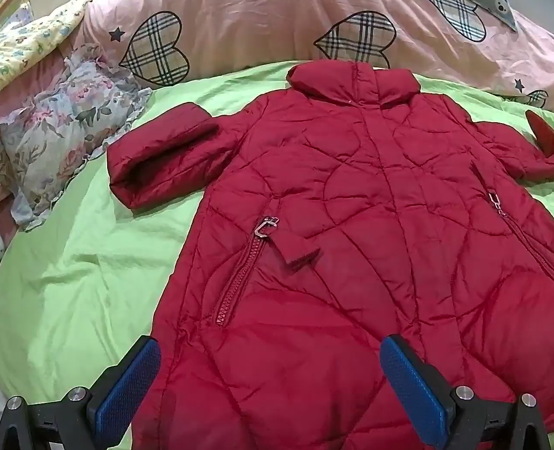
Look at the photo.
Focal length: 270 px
- Where in the image do you see a dark red quilted coat, and how far from the camera (in centimeters)?
= 353,233, 27.0 cm
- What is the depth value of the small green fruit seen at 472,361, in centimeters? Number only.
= Can't see any small green fruit.
- Distance of point 126,335 from the lens, in centimeters? Number only.
= 24.7
- Tell me how far into the scene point 348,220 sits, measured from the camera. Answer in centimeters. Number only.
= 28.3
- floral pillow visible?
= Yes.
- Where in the image do you see the green sheet, and how far from the camera (in centimeters)?
= 85,267, 30.7 cm
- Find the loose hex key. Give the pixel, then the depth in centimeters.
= Not in view.
